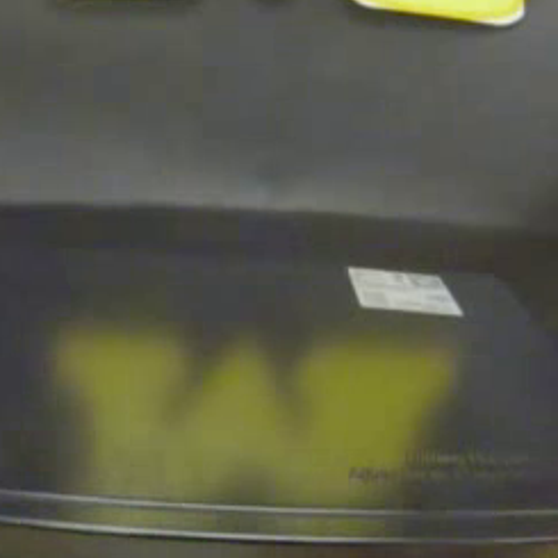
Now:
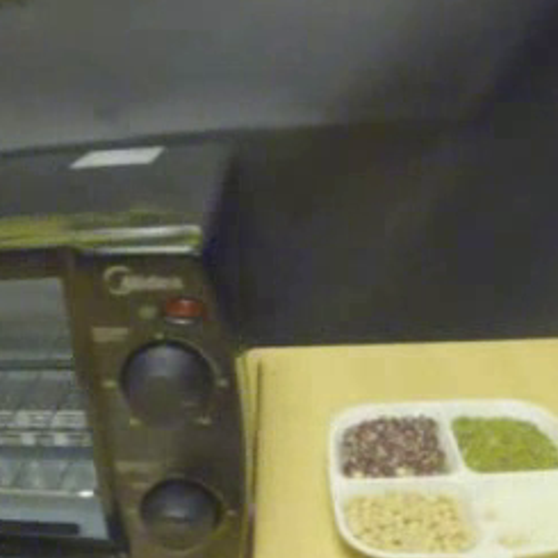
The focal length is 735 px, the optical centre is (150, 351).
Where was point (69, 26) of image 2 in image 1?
[231, 55]
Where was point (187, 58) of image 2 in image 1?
[376, 123]
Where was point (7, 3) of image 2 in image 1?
[160, 10]
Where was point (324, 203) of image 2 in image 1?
hidden
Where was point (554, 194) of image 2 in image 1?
out of view
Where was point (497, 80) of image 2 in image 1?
out of view
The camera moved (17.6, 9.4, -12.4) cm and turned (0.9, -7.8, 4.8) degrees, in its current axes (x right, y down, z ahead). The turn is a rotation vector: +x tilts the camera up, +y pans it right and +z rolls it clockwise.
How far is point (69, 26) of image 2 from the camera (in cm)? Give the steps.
Same point in image 1: (231, 55)
Lens distortion: too large to triangulate
Depth by eye ≈ 57.9 cm
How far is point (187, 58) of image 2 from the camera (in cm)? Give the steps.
Same point in image 1: (376, 123)
Lens distortion: too large to triangulate
Depth by eye ≈ 58.1 cm
